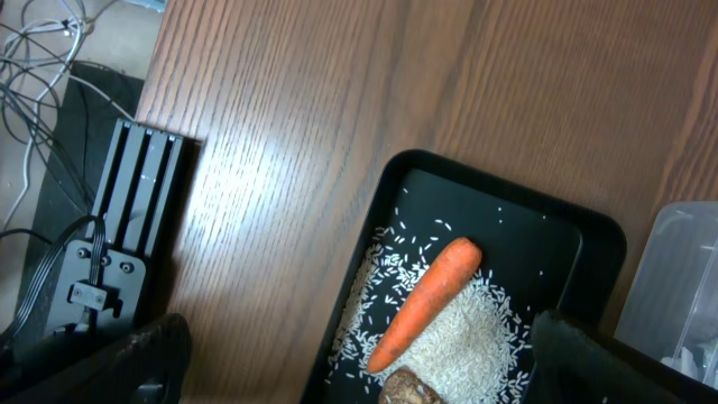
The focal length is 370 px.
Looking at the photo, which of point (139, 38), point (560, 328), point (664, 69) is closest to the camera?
point (560, 328)

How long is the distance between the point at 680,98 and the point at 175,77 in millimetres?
424

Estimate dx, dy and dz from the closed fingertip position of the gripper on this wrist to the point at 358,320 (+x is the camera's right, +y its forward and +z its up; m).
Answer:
(-0.002, 0.214, -0.066)

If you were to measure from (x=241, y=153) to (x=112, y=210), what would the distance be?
4.46 inches

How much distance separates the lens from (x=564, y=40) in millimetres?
300

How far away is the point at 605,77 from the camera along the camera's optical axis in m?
0.30

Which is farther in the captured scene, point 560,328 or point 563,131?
point 563,131

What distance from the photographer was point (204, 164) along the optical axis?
1.030 feet

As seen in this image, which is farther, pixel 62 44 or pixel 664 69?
pixel 62 44

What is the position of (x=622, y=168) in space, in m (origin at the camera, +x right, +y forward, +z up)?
(0.216, 0.299, 0.028)

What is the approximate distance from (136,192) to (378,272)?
21.1 centimetres

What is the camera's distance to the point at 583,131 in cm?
30.0

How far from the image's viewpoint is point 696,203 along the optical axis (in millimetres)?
292

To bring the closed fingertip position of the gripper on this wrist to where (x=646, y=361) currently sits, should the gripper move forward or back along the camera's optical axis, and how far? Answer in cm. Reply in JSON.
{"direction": "back", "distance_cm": 3.0}

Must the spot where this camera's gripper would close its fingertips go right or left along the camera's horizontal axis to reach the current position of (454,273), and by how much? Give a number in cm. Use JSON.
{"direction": "right", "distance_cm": 7.2}

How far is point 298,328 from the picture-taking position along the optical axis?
316mm

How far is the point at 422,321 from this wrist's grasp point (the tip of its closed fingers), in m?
0.21

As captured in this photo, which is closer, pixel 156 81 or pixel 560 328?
pixel 560 328

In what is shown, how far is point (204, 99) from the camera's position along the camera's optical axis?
1.024 feet

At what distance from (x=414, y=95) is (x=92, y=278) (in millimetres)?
298

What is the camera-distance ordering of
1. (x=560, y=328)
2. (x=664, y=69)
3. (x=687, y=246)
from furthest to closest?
1. (x=664, y=69)
2. (x=687, y=246)
3. (x=560, y=328)

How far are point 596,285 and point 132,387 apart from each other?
303 millimetres

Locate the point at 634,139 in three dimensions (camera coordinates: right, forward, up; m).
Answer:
(0.226, 0.299, 0.052)

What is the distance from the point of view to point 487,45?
0.992ft

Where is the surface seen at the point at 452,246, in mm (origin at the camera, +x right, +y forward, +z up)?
(70, 283, -34)

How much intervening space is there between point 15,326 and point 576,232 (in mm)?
444

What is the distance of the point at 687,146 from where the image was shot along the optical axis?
0.30 meters
